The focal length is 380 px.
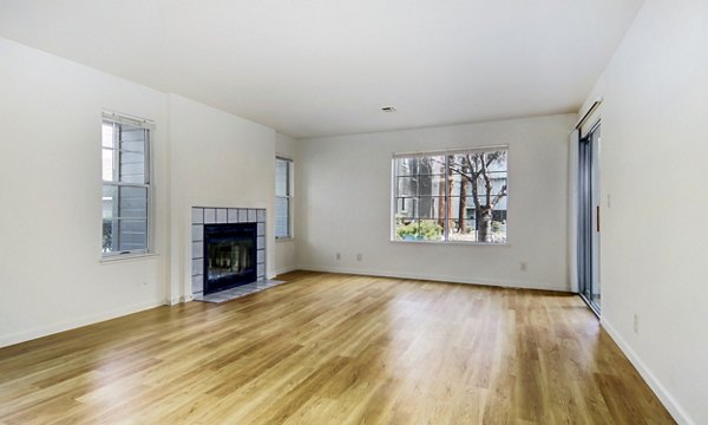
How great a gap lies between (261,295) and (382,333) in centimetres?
212

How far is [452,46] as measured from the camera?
126 inches

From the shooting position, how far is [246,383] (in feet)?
8.05

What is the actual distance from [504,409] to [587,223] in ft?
11.8

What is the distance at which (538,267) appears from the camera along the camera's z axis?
5520 mm

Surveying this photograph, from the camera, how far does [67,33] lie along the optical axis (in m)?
3.03

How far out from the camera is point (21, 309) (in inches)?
127

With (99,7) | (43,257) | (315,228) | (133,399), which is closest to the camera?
(133,399)

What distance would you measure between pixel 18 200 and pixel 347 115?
148 inches

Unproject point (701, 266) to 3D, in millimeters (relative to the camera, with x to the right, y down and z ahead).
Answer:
(1632, 252, 1799)

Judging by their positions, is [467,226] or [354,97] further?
[467,226]

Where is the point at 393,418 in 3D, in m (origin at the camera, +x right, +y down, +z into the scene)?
(0.21, 1.09, 2.04)

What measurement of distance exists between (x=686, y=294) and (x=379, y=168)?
4933 mm

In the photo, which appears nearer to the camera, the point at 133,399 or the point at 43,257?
the point at 133,399

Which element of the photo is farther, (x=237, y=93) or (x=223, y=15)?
(x=237, y=93)

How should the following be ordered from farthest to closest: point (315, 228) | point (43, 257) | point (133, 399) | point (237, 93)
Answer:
point (315, 228) > point (237, 93) > point (43, 257) > point (133, 399)

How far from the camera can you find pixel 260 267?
19.8 ft

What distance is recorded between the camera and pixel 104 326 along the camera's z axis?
367 centimetres

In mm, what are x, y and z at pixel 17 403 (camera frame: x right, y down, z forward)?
(-1920, 1086, 2184)

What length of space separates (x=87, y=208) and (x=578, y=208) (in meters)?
5.69

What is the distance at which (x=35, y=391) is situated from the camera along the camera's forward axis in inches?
91.7

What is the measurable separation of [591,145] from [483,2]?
2.97m

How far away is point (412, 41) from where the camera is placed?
313 cm
